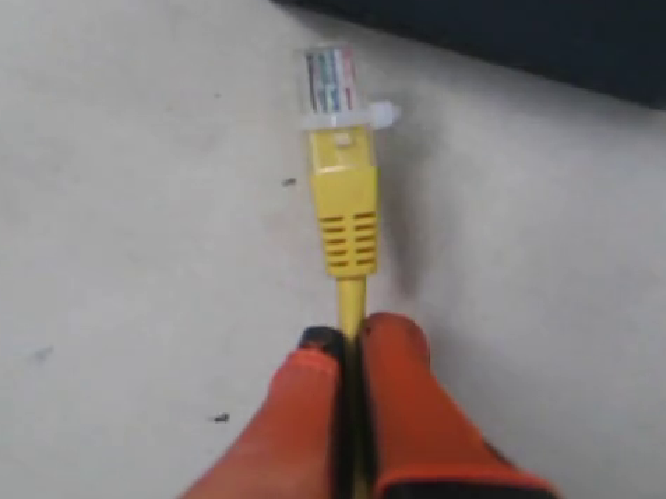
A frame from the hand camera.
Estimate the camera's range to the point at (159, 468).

roughly 0.158 metres

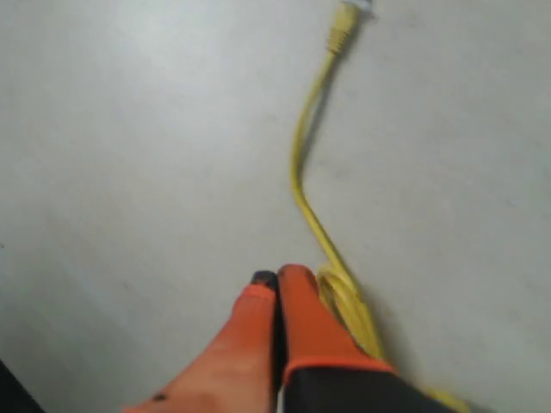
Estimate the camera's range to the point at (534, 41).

roughly 0.226 metres

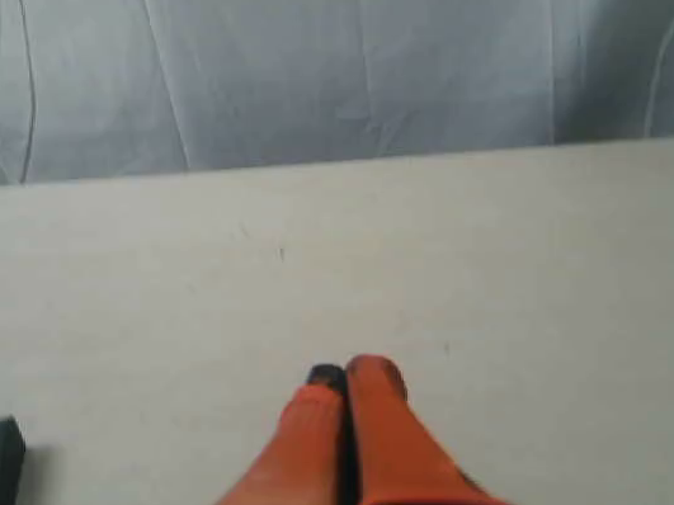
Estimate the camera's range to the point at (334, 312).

roughly 0.462 metres

